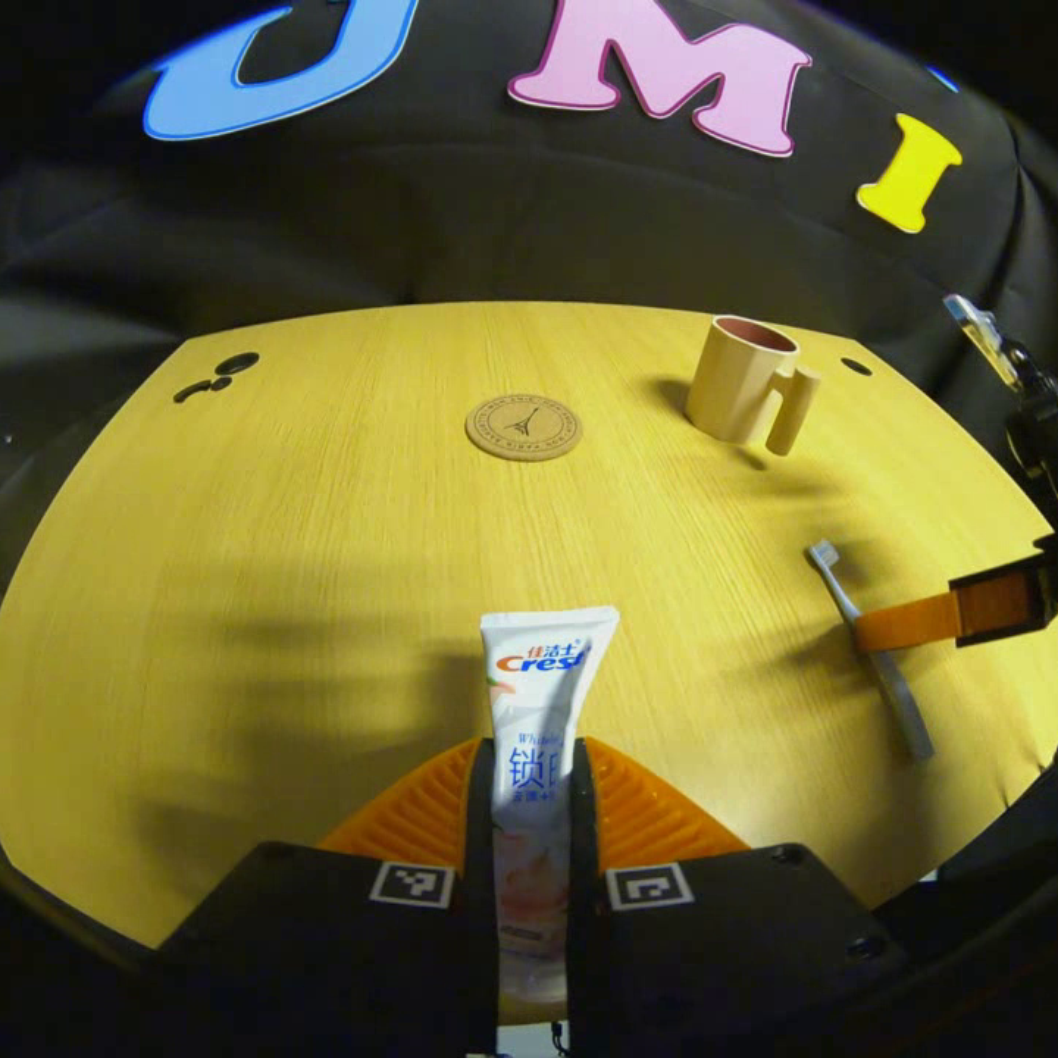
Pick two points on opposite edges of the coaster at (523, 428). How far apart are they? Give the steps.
True size ≈ 9.1 cm
Opposite edges: (465, 428), (581, 428)
Apparent size = 581 − 465 = 116 px
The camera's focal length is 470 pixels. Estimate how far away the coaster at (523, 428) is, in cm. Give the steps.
Distance from the camera = focal length × true size / apparent size = 470 × 9.1 / 116 = 36.9 cm
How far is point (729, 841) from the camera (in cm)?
7.9
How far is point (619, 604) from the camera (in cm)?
26.0
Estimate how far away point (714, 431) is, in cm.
37.0
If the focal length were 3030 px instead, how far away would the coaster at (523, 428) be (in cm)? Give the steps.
Distance from the camera = focal length × true size / apparent size = 3030 × 9.1 / 116 = 237.7 cm
